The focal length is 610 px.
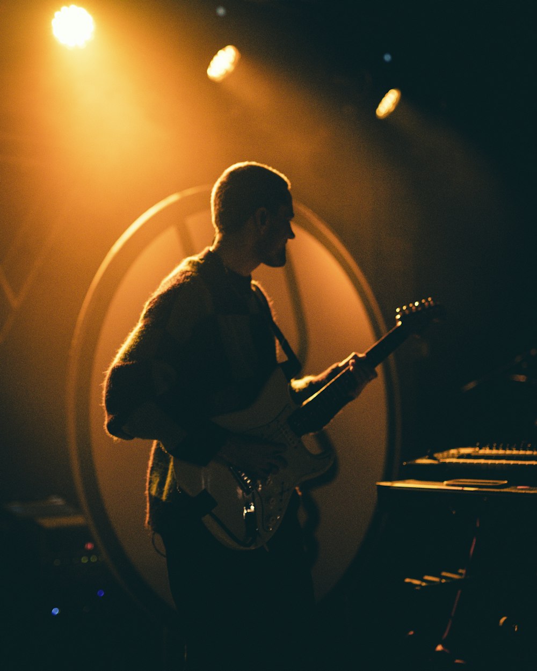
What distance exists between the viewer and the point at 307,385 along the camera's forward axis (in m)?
2.27

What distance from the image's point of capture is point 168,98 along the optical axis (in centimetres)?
342

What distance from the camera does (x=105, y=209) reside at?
333 centimetres

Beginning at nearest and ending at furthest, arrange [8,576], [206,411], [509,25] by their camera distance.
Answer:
1. [206,411]
2. [8,576]
3. [509,25]

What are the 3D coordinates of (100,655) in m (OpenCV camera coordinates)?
(-0.75, 1.43, 2.74)

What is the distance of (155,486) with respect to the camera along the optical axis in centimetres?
189

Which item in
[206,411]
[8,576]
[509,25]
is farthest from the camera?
[509,25]

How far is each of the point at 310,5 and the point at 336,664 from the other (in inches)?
140

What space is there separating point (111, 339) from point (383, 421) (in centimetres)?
149

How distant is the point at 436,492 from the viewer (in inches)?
80.7

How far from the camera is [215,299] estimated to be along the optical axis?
77.5 inches

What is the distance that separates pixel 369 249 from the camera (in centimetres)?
396

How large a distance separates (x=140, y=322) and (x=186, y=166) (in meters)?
1.92

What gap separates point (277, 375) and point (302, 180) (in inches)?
84.6

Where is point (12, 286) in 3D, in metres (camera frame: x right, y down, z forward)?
(-1.32, -0.25, 3.16)

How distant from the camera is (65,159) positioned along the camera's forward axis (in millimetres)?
3248

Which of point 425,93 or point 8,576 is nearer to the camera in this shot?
point 8,576

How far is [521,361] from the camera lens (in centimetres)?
302

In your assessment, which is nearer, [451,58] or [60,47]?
[60,47]

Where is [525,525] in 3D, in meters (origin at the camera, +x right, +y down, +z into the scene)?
(0.79, 0.58, 1.88)

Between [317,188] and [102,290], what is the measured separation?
5.65ft

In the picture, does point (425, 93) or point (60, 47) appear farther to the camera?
point (425, 93)

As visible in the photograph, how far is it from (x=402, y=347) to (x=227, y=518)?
7.84ft
